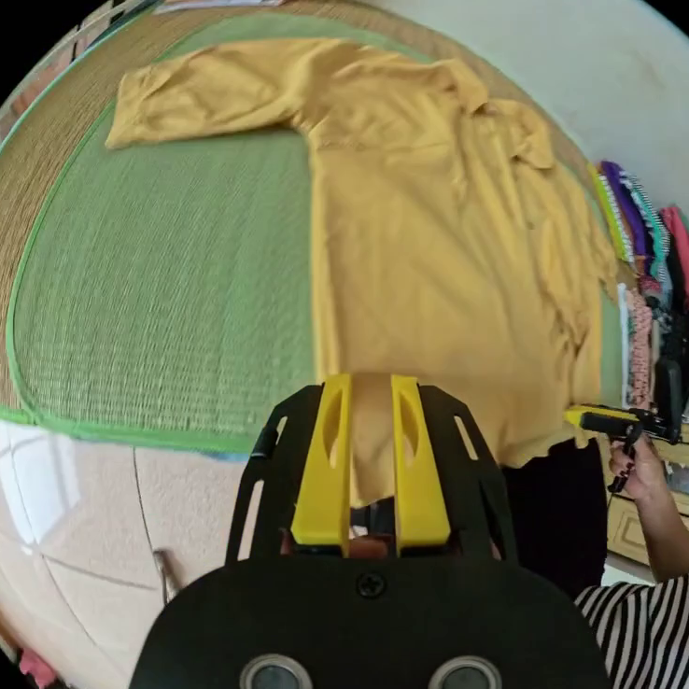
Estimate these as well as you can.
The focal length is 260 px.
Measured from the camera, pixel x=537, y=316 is 253 millimeters away.
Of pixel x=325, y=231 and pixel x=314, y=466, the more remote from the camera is pixel x=325, y=231.
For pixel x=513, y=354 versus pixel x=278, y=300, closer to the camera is pixel x=278, y=300.
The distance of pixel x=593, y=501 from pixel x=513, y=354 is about 313 millimeters.
